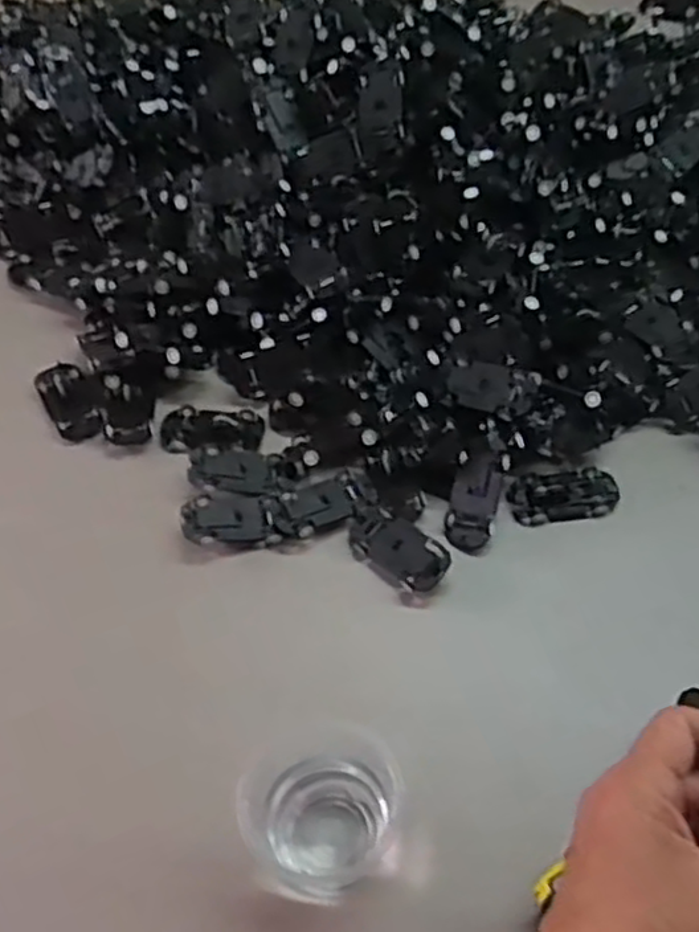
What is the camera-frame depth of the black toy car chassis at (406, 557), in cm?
50.7
